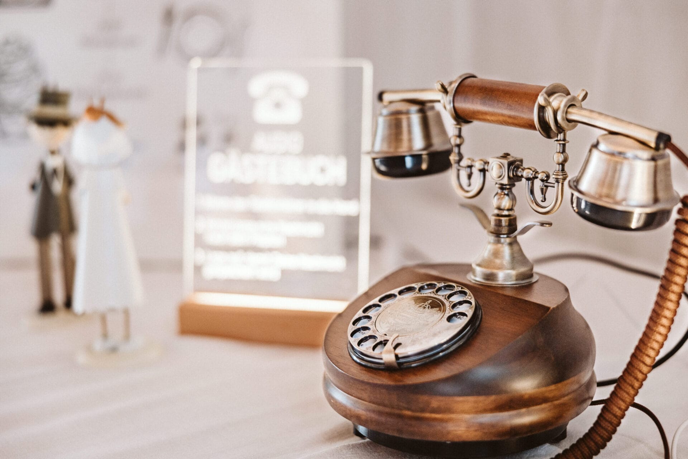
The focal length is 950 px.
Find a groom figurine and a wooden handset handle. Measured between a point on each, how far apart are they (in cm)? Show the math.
Groom figurine: at (52, 193), depth: about 89.0 cm
Wooden handset handle: at (523, 107), depth: about 55.5 cm
Offset across the image: about 38.1 cm
Depth offset = 89.0 - 55.5 = 33.5 cm
Distance = sqrt(offset across the image^2 + depth offset^2) = sqrt(38.1^2 + 33.5^2) = 50.7 cm
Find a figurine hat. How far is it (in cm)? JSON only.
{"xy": [51, 107], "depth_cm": 86.4}
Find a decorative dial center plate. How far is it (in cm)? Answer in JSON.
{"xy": [413, 325], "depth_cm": 56.0}
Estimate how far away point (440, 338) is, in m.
0.539
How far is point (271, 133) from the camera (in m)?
0.850
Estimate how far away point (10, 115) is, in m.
1.058
